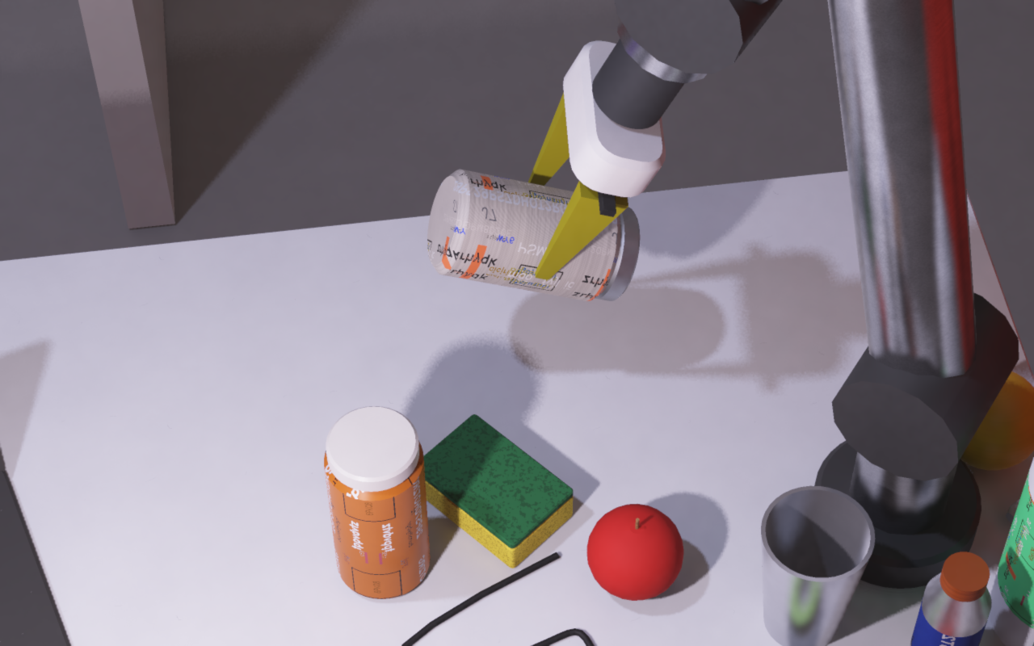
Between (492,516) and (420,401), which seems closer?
(492,516)

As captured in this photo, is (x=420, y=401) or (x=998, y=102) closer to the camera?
(x=420, y=401)

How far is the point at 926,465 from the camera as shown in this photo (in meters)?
1.40

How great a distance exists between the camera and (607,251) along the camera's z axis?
5.015 ft

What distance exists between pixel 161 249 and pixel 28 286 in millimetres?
106

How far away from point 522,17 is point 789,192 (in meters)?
1.17

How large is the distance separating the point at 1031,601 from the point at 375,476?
442 mm

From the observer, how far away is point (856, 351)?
164.9 cm

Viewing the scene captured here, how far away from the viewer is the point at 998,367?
1.40 metres

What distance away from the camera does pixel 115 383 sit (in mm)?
1632

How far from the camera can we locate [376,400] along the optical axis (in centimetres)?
162.1

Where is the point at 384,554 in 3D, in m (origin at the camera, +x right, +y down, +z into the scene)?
(-0.090, 0.156, 1.463)

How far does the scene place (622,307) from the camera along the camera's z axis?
1676 millimetres

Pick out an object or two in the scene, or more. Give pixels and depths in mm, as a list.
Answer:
- bottle (955, 604): 1402 mm
- cup (813, 549): 1484 mm

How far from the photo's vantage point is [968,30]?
9.340 feet

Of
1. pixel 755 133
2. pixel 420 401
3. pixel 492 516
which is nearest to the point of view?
pixel 492 516

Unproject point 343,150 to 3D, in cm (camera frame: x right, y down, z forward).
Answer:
(-21.7, -21.6, 271.7)

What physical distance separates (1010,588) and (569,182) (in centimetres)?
130.7
